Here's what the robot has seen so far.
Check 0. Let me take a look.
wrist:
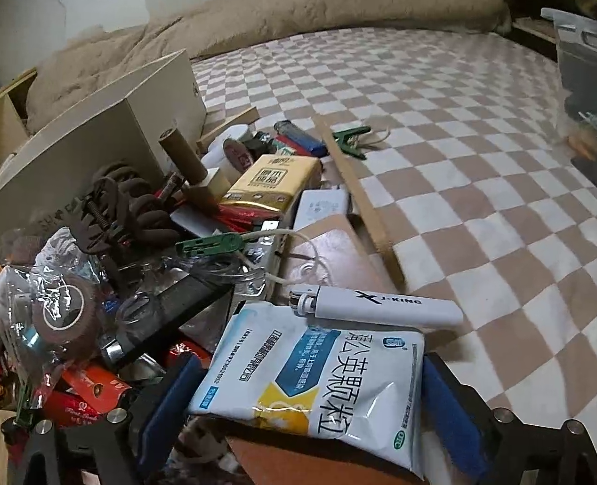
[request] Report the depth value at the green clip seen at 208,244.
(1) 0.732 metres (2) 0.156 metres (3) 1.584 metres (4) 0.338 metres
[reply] (2) 0.156 metres
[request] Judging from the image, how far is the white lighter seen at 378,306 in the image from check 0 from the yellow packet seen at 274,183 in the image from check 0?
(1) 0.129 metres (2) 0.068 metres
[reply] (1) 0.129 metres
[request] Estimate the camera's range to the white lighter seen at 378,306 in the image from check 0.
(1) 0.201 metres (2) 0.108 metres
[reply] (2) 0.108 metres
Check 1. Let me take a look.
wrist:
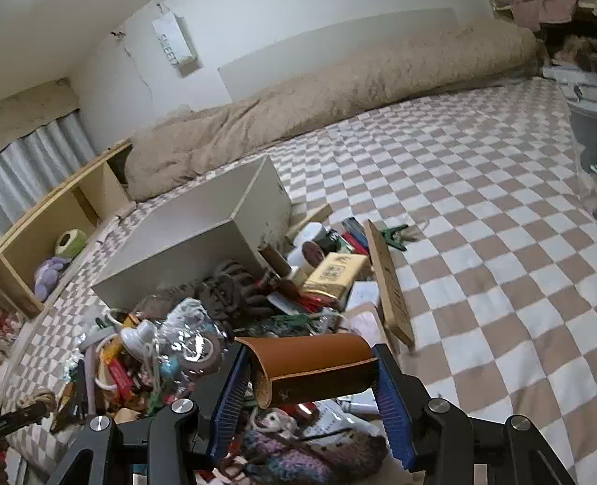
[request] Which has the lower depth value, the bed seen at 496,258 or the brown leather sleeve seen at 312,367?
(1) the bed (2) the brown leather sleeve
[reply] (2) the brown leather sleeve
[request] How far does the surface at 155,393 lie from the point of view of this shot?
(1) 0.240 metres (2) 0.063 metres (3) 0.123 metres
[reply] (1) 0.240 metres
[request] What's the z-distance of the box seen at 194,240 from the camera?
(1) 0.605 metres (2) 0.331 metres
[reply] (2) 0.331 metres
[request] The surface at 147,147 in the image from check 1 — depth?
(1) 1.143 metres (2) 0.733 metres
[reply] (1) 1.143 metres
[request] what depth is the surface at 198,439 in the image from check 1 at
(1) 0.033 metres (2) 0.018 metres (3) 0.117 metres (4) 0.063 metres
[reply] (4) 0.063 metres
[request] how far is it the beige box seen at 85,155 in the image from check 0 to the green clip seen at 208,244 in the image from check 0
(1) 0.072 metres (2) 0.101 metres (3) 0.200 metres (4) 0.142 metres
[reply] (4) 0.142 metres
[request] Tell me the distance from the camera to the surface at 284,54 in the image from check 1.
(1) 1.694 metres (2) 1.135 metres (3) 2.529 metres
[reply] (2) 1.135 metres
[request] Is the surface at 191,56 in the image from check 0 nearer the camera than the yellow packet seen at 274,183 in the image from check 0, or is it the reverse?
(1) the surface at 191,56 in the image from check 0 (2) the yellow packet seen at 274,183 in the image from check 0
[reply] (2) the yellow packet seen at 274,183 in the image from check 0
